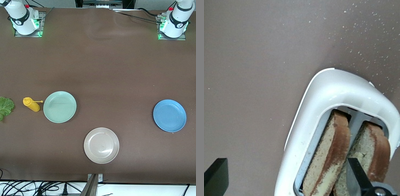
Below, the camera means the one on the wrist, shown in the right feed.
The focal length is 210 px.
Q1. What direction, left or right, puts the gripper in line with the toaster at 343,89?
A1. Right

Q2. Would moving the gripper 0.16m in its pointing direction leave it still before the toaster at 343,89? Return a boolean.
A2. False

